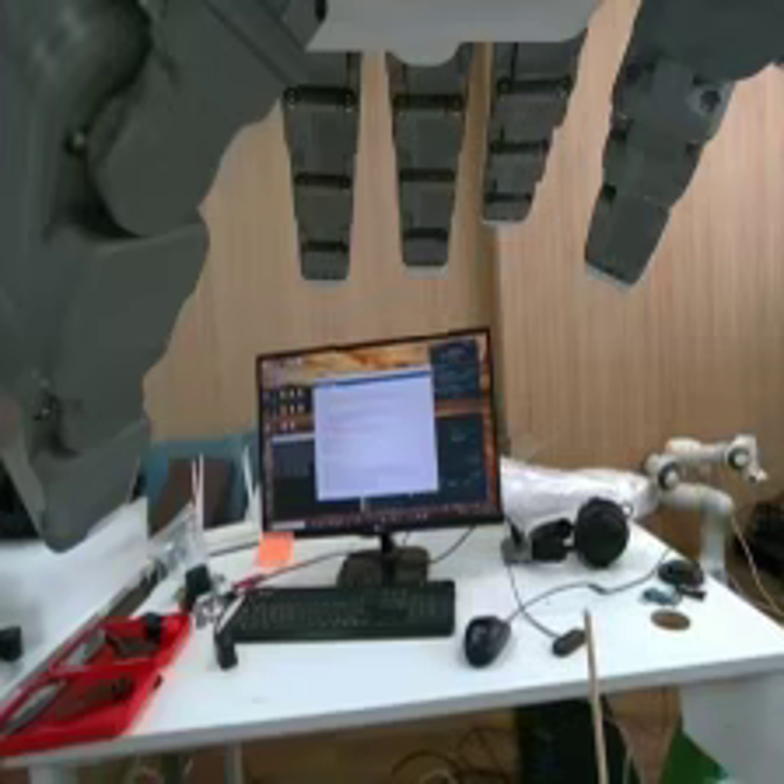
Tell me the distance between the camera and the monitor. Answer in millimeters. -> 1054 millimetres
